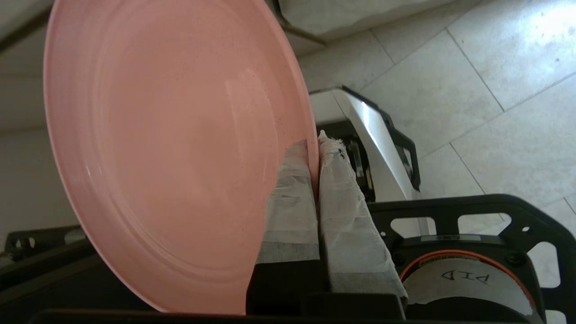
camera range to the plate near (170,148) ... 8.1 in
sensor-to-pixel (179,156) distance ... 8.1 in
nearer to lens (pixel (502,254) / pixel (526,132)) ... pixel (502,254)
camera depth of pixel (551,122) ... 34.7 in
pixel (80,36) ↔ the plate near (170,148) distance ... 3.3 in
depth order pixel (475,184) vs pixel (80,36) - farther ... pixel (475,184)
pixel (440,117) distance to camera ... 39.2 in
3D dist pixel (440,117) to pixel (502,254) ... 35.5 in
